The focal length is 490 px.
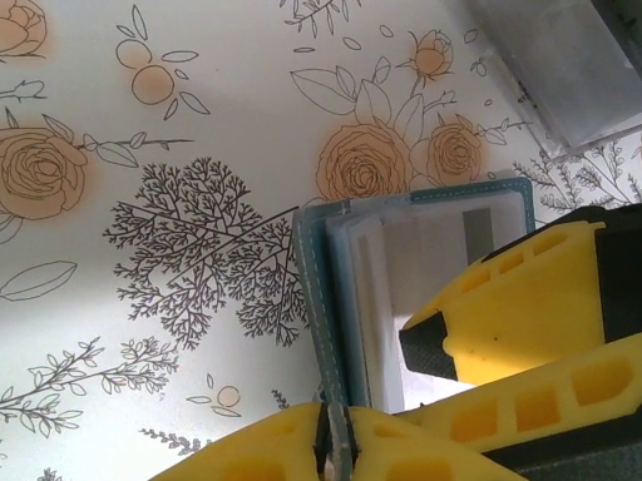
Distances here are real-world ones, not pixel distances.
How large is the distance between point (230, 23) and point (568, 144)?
0.510 ft

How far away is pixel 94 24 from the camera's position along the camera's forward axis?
0.472ft

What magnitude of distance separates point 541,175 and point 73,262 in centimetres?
18.8

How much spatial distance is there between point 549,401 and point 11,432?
141mm

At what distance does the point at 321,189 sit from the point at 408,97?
0.05 m

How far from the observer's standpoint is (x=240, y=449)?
7.2cm

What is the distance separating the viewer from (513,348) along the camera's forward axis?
0.14m

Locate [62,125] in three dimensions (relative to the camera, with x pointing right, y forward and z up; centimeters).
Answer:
(-7.4, 14.1, 3.3)

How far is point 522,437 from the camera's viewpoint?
0.08m

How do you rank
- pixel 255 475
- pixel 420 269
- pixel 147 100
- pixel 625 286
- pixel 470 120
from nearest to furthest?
pixel 255 475, pixel 625 286, pixel 147 100, pixel 420 269, pixel 470 120

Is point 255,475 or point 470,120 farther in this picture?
point 470,120

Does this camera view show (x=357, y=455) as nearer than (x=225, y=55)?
Yes

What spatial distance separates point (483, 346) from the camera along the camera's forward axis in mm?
144

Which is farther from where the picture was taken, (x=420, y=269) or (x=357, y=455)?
(x=420, y=269)

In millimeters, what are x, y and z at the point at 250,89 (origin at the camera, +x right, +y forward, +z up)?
(-23, 162, 50)

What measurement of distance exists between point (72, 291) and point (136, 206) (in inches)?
1.22

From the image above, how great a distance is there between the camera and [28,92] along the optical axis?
5.41 inches

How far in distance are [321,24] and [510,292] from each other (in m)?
0.11

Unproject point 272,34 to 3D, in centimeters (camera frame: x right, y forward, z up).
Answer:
(-1.6, 16.5, 6.9)

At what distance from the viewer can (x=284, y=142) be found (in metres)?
0.17

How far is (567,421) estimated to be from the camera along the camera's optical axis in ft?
0.25

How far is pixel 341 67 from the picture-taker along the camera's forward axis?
175mm

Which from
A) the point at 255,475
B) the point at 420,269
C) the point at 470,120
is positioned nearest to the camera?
the point at 255,475
